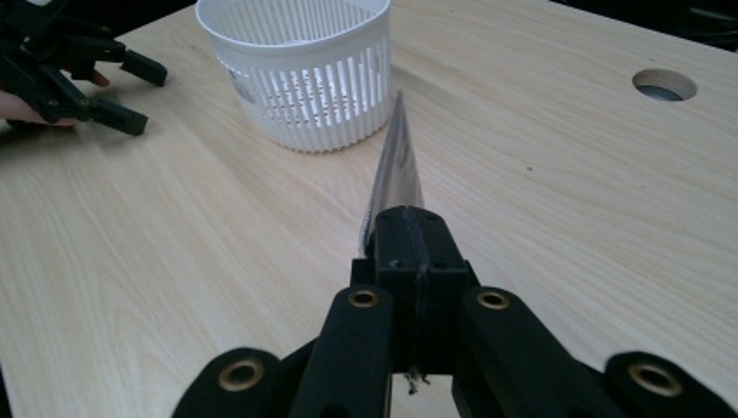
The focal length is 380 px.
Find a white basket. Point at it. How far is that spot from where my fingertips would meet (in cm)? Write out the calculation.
Where the fingertips would meet: at (398, 230), depth ≈ 11.2 cm
White basket: at (300, 47), depth ≈ 24.1 cm
Ahead = object depth − fingertip depth = 24.1 − 11.2 = 12.9 cm
Right of the fingertips ≈ -5.2 cm
Down from the fingertips ≈ -10.9 cm
Straight-line distance = √(ahead² + right² + down²) = √(12.9² + (-5.2)² + (-10.9)²) = 17.7 cm
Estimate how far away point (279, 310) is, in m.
0.240
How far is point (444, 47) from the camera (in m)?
0.409
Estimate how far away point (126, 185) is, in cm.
32.5
